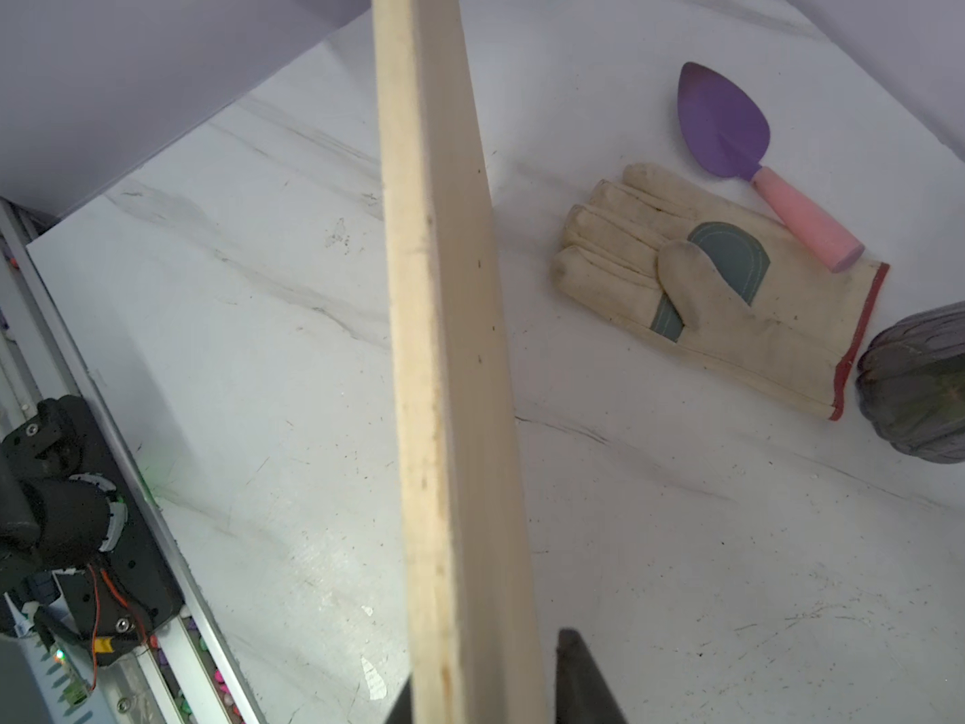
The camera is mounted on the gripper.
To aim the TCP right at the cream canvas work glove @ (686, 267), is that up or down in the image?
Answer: up
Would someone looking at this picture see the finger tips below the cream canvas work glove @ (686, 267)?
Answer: yes
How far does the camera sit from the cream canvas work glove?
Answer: 365 mm
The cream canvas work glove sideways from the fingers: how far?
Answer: 146 mm right
